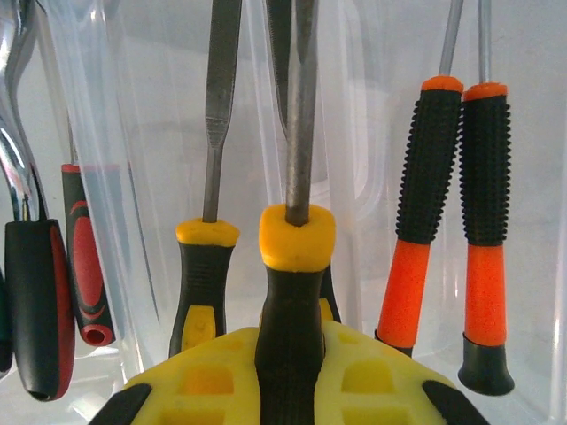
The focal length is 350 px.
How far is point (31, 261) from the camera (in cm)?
11.7
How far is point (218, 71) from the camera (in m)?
0.109
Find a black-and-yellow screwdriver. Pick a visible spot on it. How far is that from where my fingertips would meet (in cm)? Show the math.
Where the fingertips would meet: pixel (284, 344), depth ≈ 9.3 cm
Black-and-yellow screwdriver: pixel (297, 266), depth ≈ 7.1 cm
Forward = object depth − fingertip depth = 7.1 − 9.3 = -2.2 cm
Right of the fingertips ≈ 0.2 cm
Down from the fingertips ≈ -2.4 cm
Total distance = √(forward² + right² + down²) = √((-2.2)² + 0.2² + (-2.4)²) = 3.3 cm
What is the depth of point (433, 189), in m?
0.098
